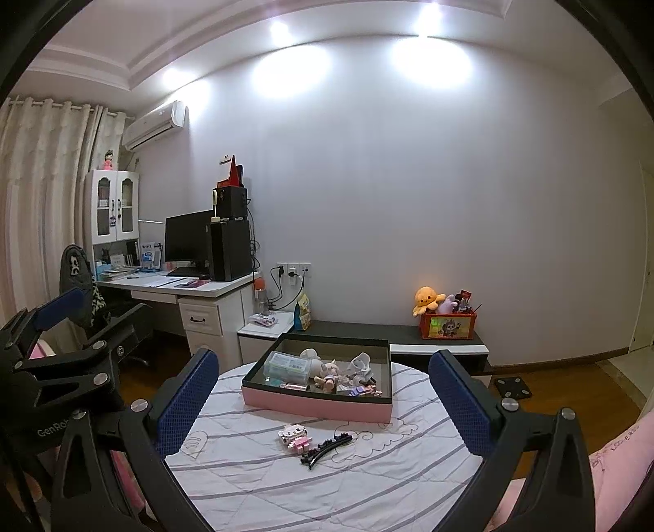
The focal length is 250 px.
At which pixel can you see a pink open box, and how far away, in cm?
(316, 402), 39.4 cm

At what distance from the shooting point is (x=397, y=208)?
141.6 centimetres

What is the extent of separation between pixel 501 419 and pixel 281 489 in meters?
0.315

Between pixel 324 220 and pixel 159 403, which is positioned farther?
pixel 324 220

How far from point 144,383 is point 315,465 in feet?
5.800

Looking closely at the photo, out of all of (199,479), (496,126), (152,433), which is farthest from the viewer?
(496,126)

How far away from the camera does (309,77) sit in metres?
1.361

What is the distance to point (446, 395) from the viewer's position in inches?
3.68

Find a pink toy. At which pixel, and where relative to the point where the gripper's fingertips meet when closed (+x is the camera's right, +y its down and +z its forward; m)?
(294, 437), offset (-0.042, 0.203, 0.203)

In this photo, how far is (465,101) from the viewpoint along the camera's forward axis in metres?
1.152

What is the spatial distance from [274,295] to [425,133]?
1.469m

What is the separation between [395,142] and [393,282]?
876mm

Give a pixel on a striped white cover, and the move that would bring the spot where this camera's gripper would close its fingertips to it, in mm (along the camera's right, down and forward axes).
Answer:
(254, 470), offset (-98, 234, 146)

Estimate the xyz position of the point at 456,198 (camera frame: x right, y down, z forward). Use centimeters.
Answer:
(81.7, -49.5, 131.5)

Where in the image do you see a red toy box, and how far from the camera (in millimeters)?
[447,325], 1273 millimeters

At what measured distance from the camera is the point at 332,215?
1521 millimetres

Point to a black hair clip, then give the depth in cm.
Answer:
(327, 448), 32.0 cm

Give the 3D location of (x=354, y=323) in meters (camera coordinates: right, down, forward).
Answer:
(0.212, 0.280, 1.608)

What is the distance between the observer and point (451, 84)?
3.763 ft

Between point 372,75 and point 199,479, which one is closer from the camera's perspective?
point 199,479

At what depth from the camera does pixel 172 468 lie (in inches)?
9.64

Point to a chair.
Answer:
(82, 282)

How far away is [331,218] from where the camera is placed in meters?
1.524
